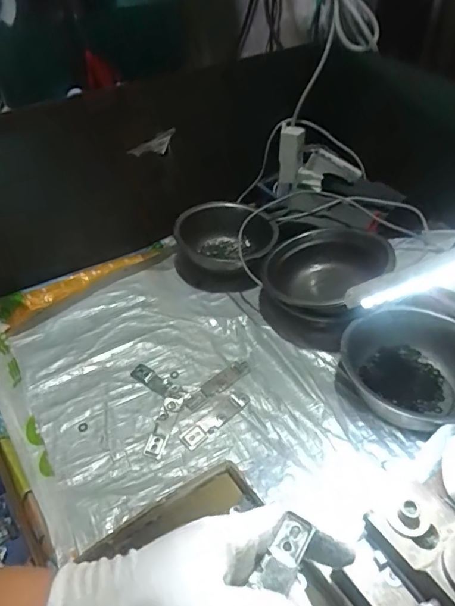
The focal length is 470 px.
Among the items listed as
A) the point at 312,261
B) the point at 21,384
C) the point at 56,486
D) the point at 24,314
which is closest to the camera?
the point at 56,486

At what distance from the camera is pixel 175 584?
0.734 feet

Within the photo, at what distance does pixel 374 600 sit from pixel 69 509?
28.0 centimetres

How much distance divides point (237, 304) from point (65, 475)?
301 millimetres

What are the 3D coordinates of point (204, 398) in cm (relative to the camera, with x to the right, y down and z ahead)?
(-2.6, 10.9, 53.6)

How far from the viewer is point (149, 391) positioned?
0.544 meters

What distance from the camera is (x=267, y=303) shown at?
2.153 ft

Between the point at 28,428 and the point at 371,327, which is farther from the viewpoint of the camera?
the point at 371,327

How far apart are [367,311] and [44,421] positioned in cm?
38.6

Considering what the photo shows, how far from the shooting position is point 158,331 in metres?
0.608

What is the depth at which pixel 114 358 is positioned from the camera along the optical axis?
22.65 inches

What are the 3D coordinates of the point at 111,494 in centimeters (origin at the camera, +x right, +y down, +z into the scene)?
(-11.2, 18.5, 45.3)

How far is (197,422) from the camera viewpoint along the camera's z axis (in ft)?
1.683

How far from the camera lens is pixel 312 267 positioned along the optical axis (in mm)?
662

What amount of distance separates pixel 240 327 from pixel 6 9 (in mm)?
1324

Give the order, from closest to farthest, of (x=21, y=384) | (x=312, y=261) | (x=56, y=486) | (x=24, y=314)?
(x=56, y=486) → (x=21, y=384) → (x=24, y=314) → (x=312, y=261)

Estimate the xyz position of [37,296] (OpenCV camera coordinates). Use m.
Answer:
(-0.244, -0.009, 0.605)

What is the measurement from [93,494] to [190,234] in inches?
15.97

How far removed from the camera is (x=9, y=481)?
444mm

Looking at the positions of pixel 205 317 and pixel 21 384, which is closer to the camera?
pixel 21 384

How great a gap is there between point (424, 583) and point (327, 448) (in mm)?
200

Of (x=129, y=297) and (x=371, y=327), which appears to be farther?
(x=129, y=297)

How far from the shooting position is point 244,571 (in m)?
0.252
